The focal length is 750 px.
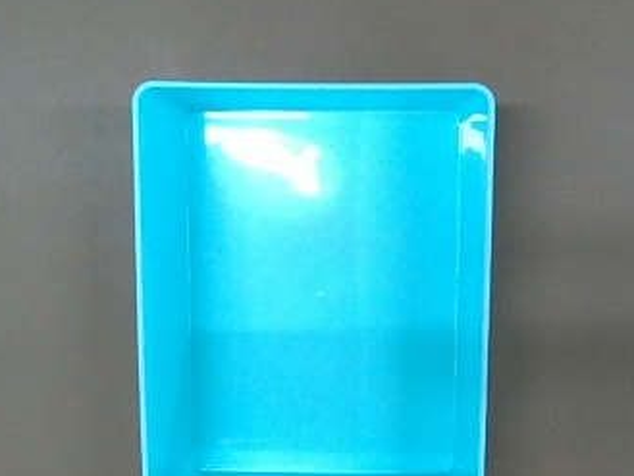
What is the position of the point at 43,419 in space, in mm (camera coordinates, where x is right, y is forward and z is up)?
(-229, 644, -153)

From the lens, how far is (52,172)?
2.051 ft

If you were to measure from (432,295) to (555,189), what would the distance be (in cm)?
13.2

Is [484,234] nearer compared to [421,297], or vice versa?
[484,234]

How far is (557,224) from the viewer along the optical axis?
0.595 meters

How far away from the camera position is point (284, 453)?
24.79 inches

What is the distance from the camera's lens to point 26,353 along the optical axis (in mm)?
640

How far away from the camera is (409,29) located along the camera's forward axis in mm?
592

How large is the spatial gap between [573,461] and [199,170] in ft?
1.296

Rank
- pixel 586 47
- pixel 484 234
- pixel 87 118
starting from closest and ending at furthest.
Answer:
pixel 484 234, pixel 586 47, pixel 87 118

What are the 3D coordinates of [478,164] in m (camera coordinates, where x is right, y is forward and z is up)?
(0.117, 0.532, 0.053)

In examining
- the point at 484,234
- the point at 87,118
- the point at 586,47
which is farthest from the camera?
the point at 87,118

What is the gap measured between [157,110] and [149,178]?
0.160 feet

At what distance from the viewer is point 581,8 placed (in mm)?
580

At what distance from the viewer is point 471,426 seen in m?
0.556

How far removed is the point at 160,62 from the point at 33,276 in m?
0.204

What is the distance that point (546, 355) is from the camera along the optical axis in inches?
23.83

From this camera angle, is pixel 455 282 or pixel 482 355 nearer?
pixel 482 355

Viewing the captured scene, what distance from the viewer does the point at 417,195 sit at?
0.601m

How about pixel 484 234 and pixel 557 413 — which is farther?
pixel 557 413

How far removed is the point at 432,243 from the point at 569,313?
128 mm

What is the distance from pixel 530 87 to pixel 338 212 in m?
0.184

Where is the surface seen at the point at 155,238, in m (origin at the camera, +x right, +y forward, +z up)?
(-0.114, 0.547, 0.000)
